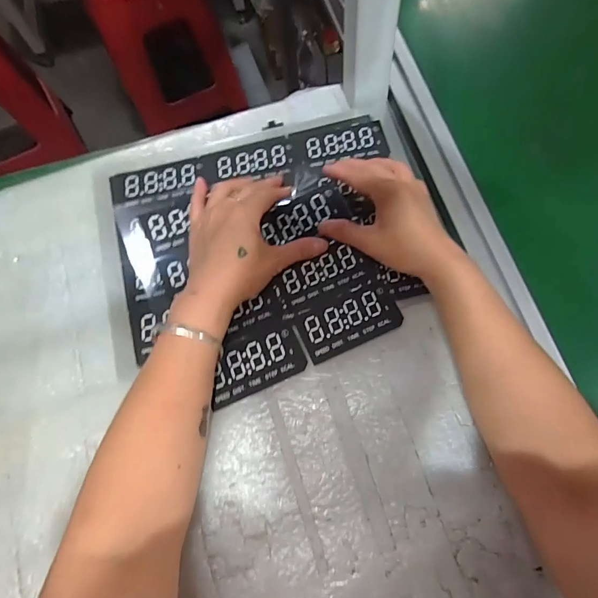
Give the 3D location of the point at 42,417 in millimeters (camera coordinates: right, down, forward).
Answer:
(-219, 104, 352)

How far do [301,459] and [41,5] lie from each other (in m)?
2.331

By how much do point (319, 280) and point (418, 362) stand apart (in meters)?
0.119

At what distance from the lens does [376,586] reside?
274 mm

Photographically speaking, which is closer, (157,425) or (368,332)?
(157,425)

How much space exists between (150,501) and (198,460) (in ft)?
0.150

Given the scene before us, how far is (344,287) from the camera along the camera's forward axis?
36.6 centimetres

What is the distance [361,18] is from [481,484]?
16.52 inches

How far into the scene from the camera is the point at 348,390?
13.15 inches

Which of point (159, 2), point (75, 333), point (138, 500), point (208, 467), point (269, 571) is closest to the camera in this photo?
point (138, 500)

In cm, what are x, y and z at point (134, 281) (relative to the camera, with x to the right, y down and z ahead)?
(-15.2, -1.4, 38.9)

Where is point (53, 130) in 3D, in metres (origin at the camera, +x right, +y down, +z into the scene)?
(-0.747, -0.508, 1.347)

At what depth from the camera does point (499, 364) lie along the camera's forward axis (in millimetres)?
278

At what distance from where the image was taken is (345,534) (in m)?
0.292

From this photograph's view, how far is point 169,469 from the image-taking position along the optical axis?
0.896 ft

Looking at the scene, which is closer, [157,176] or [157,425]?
[157,425]

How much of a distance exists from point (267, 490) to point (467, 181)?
361mm

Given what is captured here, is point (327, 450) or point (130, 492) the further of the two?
point (327, 450)

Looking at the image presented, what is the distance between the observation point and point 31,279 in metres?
0.411

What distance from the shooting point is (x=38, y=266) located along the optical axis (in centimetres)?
41.5

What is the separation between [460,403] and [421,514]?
0.317ft

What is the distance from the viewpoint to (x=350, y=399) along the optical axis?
331mm

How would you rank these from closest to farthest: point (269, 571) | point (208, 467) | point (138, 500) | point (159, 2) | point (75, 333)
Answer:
1. point (138, 500)
2. point (269, 571)
3. point (208, 467)
4. point (75, 333)
5. point (159, 2)
